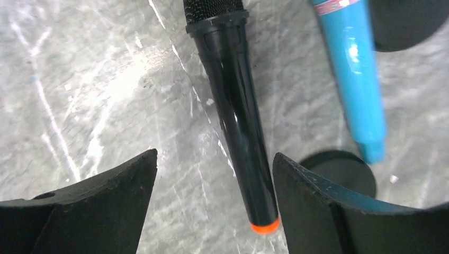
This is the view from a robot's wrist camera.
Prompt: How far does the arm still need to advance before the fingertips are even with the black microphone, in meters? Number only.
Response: 0.078

